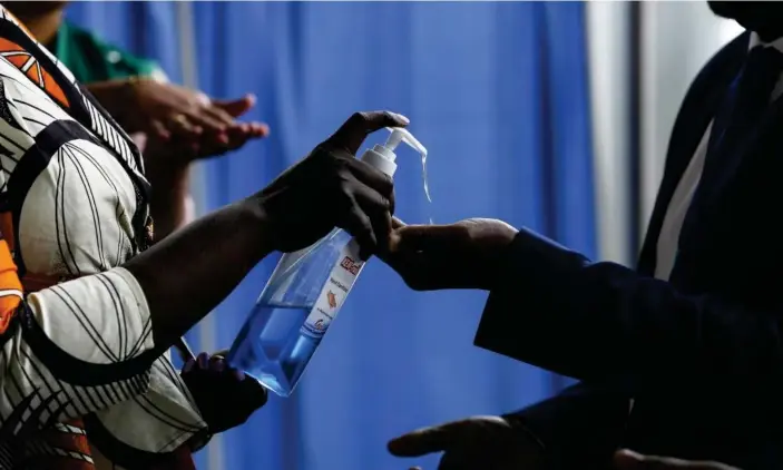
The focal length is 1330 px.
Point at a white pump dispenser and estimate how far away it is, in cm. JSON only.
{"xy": [388, 150], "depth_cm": 106.0}
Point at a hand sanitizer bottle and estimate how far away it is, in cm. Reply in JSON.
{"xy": [306, 295], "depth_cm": 107.3}
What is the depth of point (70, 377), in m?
0.922
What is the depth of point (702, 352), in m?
1.171
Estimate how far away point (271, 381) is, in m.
1.085
